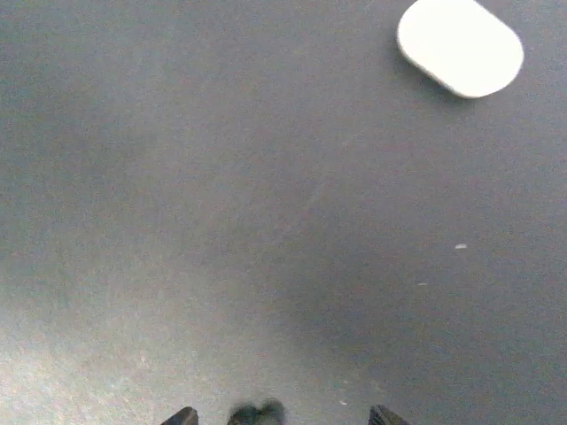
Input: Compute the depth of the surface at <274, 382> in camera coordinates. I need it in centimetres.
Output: 18.7 centimetres
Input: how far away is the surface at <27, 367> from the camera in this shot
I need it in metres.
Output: 0.170 metres
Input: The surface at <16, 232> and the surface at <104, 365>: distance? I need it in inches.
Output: 3.0 inches
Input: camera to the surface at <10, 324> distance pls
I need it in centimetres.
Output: 17.2 centimetres
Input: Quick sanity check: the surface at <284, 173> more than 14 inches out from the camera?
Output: no
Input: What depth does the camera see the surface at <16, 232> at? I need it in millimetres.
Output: 179 millimetres
